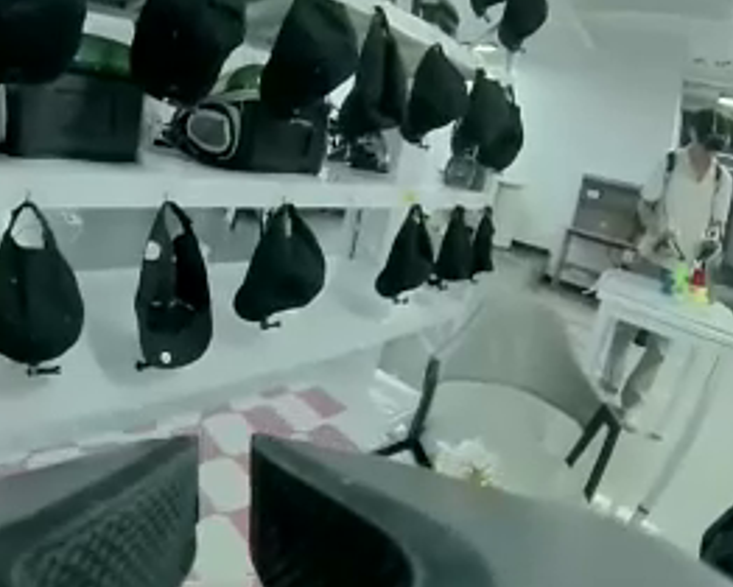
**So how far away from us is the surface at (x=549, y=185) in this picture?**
4479 mm.

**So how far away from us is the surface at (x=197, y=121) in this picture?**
857 mm.

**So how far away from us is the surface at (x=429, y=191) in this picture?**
1194 mm.

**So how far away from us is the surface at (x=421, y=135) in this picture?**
1048 mm.

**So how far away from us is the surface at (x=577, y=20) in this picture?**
3379 mm.

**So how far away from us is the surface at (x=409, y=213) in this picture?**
1119 mm.

